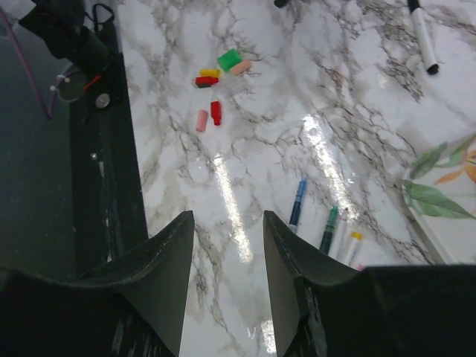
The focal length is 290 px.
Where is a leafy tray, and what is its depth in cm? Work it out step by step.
Pixel: (439, 186)
Endpoints: (439, 146), (439, 257)
Size in pixels = 257 - 146 = 111 px
True size ≈ 11.3 cm
Depth = focal length * true size / size in pixels = 290 * 11.3 / 111 = 29.5 cm
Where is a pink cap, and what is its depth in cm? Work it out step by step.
Pixel: (243, 66)
Endpoints: (232, 72), (251, 62)
Size in pixels = sqrt((251 - 232)^2 + (72 - 62)^2) = 21 px
True size ≈ 3.1 cm
Depth = focal length * true size / size in pixels = 290 * 3.1 / 21 = 42.8 cm
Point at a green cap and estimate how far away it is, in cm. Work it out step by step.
Pixel: (232, 57)
Endpoints: (221, 66), (238, 53)
Size in pixels = sqrt((238 - 221)^2 + (66 - 53)^2) = 21 px
True size ≈ 3.1 cm
Depth = focal length * true size / size in pixels = 290 * 3.1 / 21 = 42.8 cm
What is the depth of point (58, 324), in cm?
4.5
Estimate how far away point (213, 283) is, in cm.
34.9
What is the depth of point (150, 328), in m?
0.079
